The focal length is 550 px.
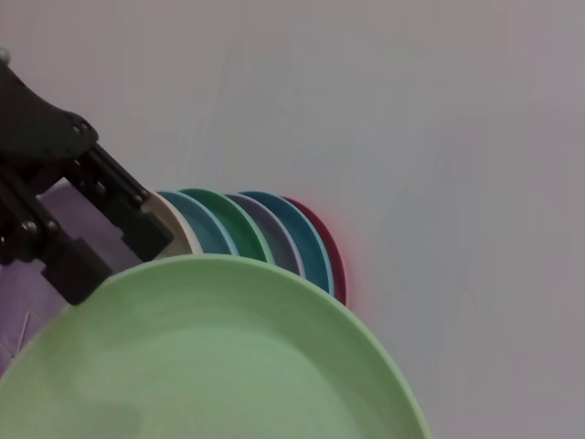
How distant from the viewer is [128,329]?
0.973 feet

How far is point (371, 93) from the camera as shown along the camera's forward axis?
1.656ft

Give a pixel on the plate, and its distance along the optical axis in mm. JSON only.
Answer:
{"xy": [211, 358], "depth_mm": 296}

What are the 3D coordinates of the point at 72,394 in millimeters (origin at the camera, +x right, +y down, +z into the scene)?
(-117, 90, 290)

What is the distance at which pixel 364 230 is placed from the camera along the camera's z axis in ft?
1.678

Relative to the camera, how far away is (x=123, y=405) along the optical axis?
292 mm

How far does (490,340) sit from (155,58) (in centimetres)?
49.0

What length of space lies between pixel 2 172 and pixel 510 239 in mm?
355

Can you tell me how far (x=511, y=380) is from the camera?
0.432m

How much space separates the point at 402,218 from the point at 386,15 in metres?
0.178

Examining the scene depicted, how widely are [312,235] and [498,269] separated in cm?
15.9

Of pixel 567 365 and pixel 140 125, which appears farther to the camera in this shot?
pixel 140 125

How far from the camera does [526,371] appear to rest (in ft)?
1.396

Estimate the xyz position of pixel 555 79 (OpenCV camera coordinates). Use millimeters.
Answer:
(188, -104, 409)

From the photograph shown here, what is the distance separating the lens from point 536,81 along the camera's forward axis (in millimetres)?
417

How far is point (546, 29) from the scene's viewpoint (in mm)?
410

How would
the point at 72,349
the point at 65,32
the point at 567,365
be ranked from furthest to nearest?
the point at 65,32 > the point at 567,365 > the point at 72,349

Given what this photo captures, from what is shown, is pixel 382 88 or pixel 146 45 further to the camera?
pixel 146 45
